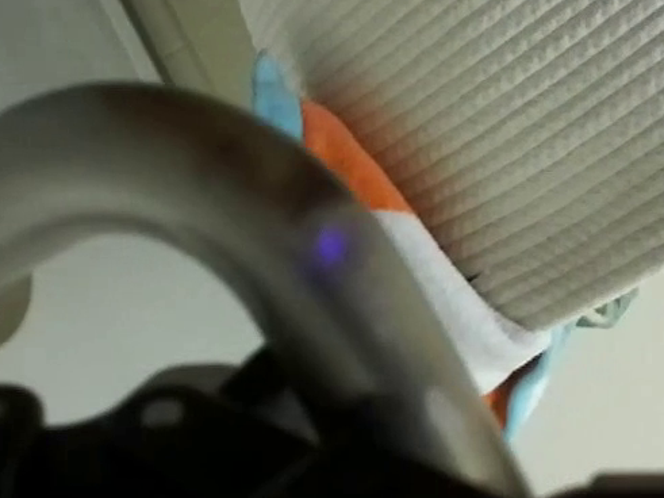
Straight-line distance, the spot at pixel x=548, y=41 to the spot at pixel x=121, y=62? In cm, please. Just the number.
67.0
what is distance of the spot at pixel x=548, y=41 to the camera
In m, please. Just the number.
0.407
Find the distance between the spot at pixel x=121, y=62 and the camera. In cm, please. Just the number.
99.8
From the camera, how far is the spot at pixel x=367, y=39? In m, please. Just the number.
0.460
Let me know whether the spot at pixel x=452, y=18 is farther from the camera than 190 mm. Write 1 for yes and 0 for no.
1
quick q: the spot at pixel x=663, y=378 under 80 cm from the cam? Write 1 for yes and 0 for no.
0
